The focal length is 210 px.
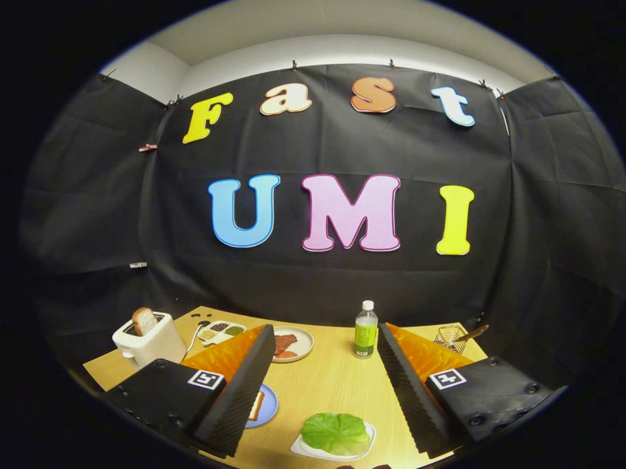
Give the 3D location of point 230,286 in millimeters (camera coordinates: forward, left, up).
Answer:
(872, 369, -257)

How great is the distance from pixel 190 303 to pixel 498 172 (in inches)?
64.97

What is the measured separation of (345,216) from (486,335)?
0.912 meters

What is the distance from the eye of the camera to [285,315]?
2.726 feet

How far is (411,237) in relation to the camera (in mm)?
716

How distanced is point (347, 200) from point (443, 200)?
14.38 inches

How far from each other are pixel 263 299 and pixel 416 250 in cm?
65.0

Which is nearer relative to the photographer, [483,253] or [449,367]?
[449,367]

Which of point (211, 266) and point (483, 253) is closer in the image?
point (483, 253)

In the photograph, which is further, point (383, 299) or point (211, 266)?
point (211, 266)

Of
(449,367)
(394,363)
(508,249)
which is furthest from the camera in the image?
(508,249)

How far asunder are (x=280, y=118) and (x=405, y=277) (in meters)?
0.887

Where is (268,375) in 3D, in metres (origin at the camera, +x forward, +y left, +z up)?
(0.439, 0.130, -0.424)

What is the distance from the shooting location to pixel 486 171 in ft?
2.071

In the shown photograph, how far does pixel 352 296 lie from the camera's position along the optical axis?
30.35 inches

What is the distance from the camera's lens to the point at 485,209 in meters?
0.650

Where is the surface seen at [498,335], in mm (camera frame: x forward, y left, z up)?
(561, -804, -504)

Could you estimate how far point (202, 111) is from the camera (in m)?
0.853

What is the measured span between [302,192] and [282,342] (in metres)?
0.593

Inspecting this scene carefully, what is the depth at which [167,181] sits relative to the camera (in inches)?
35.93

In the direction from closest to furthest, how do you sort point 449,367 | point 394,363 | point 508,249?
point 449,367, point 394,363, point 508,249

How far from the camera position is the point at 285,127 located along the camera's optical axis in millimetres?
768

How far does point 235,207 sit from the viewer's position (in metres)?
0.832
